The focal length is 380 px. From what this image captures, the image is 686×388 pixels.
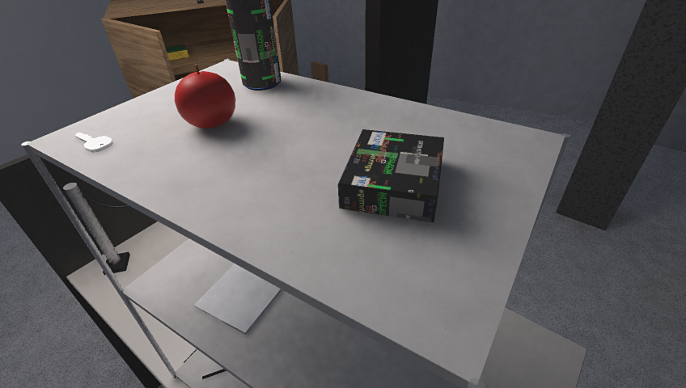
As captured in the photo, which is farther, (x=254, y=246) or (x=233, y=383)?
(x=233, y=383)

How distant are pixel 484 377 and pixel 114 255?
35.00 inches

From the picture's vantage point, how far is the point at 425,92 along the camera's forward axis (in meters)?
2.09

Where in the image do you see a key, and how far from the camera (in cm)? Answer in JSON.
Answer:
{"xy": [95, 142], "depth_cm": 39.9}

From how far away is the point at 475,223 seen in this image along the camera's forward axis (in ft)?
0.95

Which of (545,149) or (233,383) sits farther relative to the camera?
(233,383)

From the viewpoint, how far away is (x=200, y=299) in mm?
549

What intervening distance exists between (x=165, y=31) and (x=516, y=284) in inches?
72.87

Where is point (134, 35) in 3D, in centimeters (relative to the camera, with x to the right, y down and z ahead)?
(-63.7, -48.4, 115.3)

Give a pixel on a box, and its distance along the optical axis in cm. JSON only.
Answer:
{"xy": [393, 175], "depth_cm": 29.8}

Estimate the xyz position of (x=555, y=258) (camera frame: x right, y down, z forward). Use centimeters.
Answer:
(99.1, 30.0, 176.0)

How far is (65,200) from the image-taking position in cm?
45.9

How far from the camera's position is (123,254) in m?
0.98

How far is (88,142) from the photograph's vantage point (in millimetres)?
400

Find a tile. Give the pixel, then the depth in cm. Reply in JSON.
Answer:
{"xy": [238, 298], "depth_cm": 54.8}

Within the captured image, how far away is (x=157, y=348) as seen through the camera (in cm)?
66.9

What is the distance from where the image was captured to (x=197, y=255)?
2.047 ft

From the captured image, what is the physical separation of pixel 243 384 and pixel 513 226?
0.63m

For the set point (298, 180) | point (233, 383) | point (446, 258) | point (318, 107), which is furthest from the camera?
point (233, 383)

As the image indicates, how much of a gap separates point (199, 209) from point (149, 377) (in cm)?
128.7
